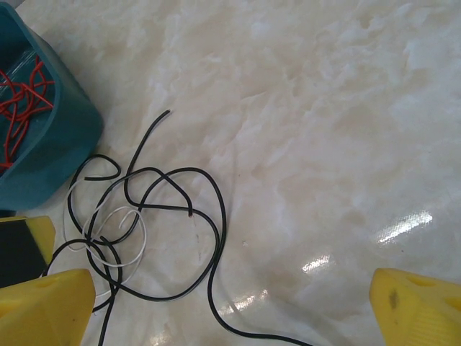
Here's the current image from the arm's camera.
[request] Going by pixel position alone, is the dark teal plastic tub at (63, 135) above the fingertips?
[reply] yes
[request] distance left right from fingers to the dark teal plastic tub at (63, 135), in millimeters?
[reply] 151 mm to the left
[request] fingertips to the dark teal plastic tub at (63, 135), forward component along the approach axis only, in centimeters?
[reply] about 17.6 cm
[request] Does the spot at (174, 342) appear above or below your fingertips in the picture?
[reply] below
